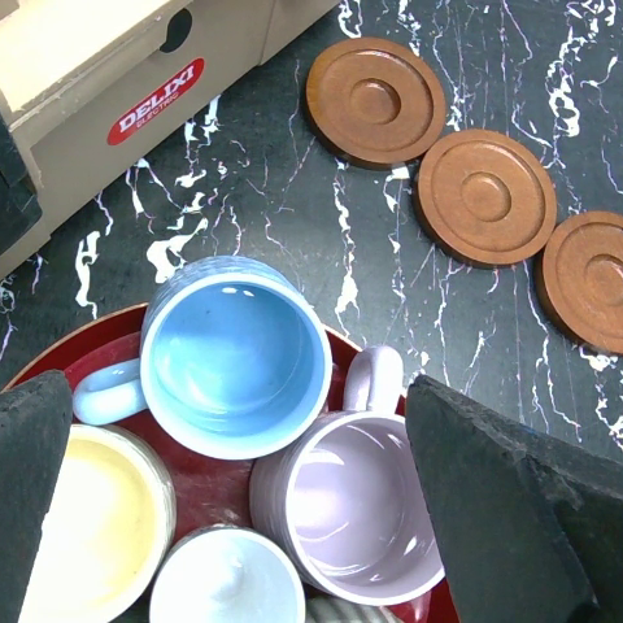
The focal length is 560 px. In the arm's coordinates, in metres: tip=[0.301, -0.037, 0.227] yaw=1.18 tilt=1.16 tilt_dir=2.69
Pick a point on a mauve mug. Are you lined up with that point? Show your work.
Mauve mug: pixel (334, 493)
Where the gripper would land if it went straight down: (202, 426)
Offset right in the picture ≈ 0.083 m
Offset up in the picture ≈ -0.034 m
Picture right, in the arm's axes = (cos(yaw), sin(yaw)) = (cos(1.18), sin(1.18)) = (0.381, 0.925)
Picture up, in the arm's axes = (-sin(yaw), cos(yaw)) = (-0.925, 0.381)
Move = offset right * picture right + offset up * picture up = 0.083 * (0.381, 0.925) + (-0.034) * (-0.925, 0.381) = (0.063, 0.064) m
New position = tip + move = (0.301, -0.037) + (0.063, 0.064) = (0.364, 0.027) m
Length of the move = sqrt(0.063^2 + 0.064^2) = 0.090 m
Lined up (within 0.02 m)? 0.090 >= 0.02, so no
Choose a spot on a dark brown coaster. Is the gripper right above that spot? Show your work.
Dark brown coaster: pixel (375, 100)
Where the gripper would land if it went straight down: (202, 426)
Offset right in the picture ≈ 0.131 m
Offset up in the picture ≈ 0.252 m
Picture right, in the arm's axes = (cos(yaw), sin(yaw)) = (cos(1.18), sin(1.18)) = (0.381, 0.925)
Picture up, in the arm's axes = (-sin(yaw), cos(yaw)) = (-0.925, 0.381)
Move = offset right * picture right + offset up * picture up = 0.131 * (0.381, 0.925) + 0.252 * (-0.925, 0.381) = (-0.183, 0.217) m
New position = tip + move = (0.301, -0.037) + (-0.183, 0.217) = (0.118, 0.180) m
Length of the move = sqrt((-0.183)^2 + 0.217^2) = 0.284 m
Lined up (within 0.02 m)? 0.284 >= 0.02, so no
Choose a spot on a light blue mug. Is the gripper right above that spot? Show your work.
Light blue mug: pixel (230, 373)
Where the gripper would land if it went straight down: (202, 426)
Offset right in the picture ≈ 0.019 m
Offset up in the picture ≈ 0.036 m
Picture right, in the arm's axes = (cos(yaw), sin(yaw)) = (cos(1.18), sin(1.18)) = (0.381, 0.925)
Picture up, in the arm's axes = (-sin(yaw), cos(yaw)) = (-0.925, 0.381)
Move = offset right * picture right + offset up * picture up = 0.019 * (0.381, 0.925) + 0.036 * (-0.925, 0.381) = (-0.026, 0.031) m
New position = tip + move = (0.301, -0.037) + (-0.026, 0.031) = (0.275, -0.006) m
Length of the move = sqrt((-0.026)^2 + 0.031^2) = 0.040 m
Lined up (within 0.02 m)? 0.040 >= 0.02, so no
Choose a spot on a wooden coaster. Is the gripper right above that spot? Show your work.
Wooden coaster: pixel (487, 200)
Where the gripper would land if it went straight down: (202, 426)
Offset right in the picture ≈ 0.212 m
Offset up in the picture ≈ 0.174 m
Picture right, in the arm's axes = (cos(yaw), sin(yaw)) = (cos(1.18), sin(1.18)) = (0.381, 0.925)
Picture up, in the arm's axes = (-sin(yaw), cos(yaw)) = (-0.925, 0.381)
Move = offset right * picture right + offset up * picture up = 0.212 * (0.381, 0.925) + 0.174 * (-0.925, 0.381) = (-0.080, 0.262) m
New position = tip + move = (0.301, -0.037) + (-0.080, 0.262) = (0.221, 0.225) m
Length of the move = sqrt((-0.080)^2 + 0.262^2) = 0.274 m
Lined up (within 0.02 m)? 0.274 >= 0.02, so no
